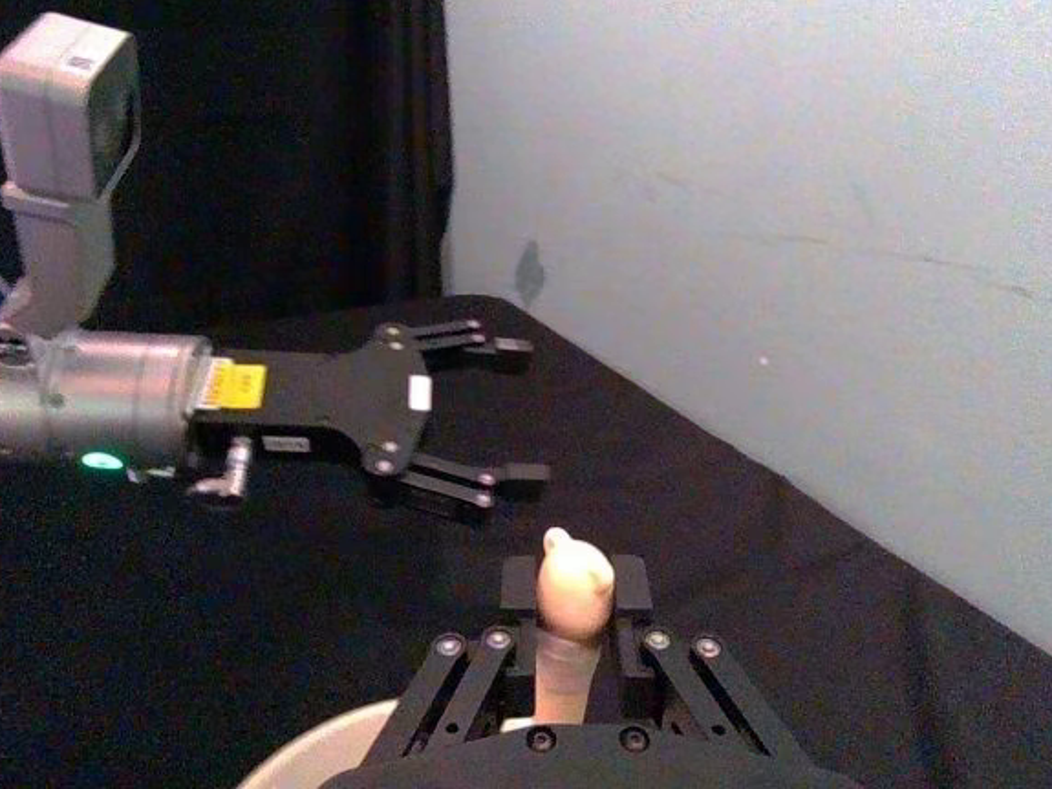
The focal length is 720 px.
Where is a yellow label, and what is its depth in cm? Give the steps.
Location: (236, 387)
Edges: (207, 381), (263, 391)
Apparent size = √((263 - 207)² + (391 - 381)²) = 57 px
Actual size ≈ 2.4 cm
Distance = focal length · actual size / apparent size = 720 · 2.4 / 57 = 30.3 cm
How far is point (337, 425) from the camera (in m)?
0.298
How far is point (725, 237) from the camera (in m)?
0.532
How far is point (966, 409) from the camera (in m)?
0.394
